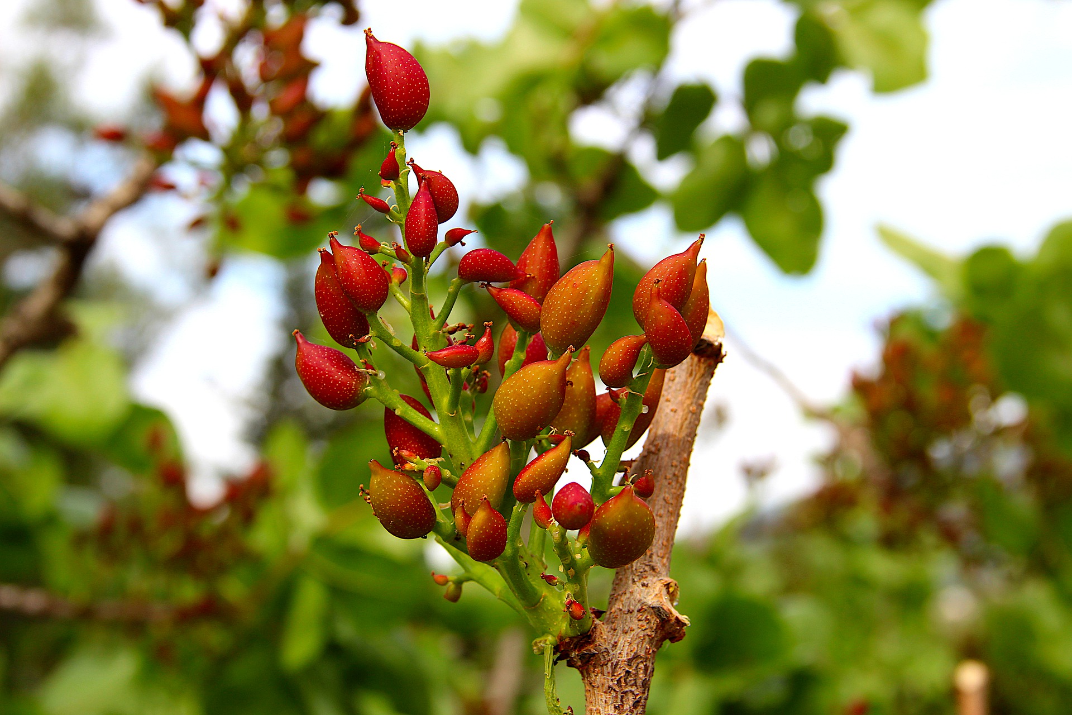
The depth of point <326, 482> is 54 centimeters.
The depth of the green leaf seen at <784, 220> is 50 centimeters.
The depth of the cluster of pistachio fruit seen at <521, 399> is 17 centimeters.
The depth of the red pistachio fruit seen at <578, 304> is 18 centimeters.
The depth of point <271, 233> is 54 centimeters.
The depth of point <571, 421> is 19 centimeters.
